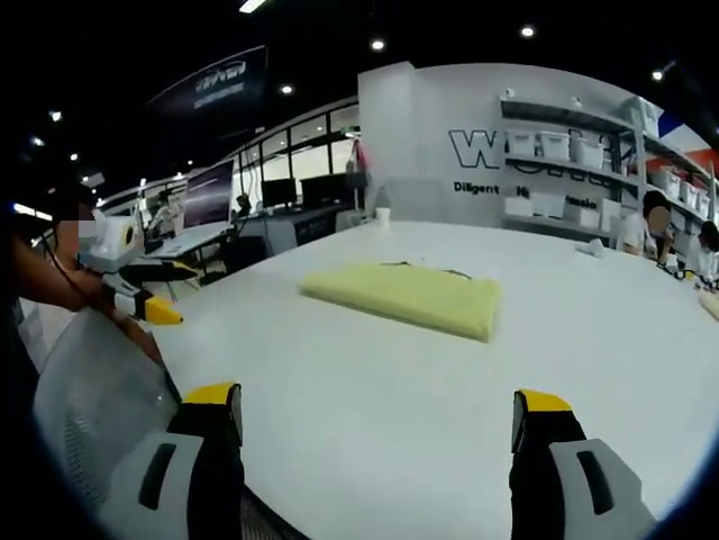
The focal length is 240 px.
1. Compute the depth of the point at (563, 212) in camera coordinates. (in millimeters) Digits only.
1698
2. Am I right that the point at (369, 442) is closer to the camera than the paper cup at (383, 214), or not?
yes
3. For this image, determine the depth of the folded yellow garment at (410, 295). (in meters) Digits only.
0.414
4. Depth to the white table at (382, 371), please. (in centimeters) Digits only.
26.1
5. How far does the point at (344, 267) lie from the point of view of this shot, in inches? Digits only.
23.3
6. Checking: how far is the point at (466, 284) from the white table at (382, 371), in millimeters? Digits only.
271
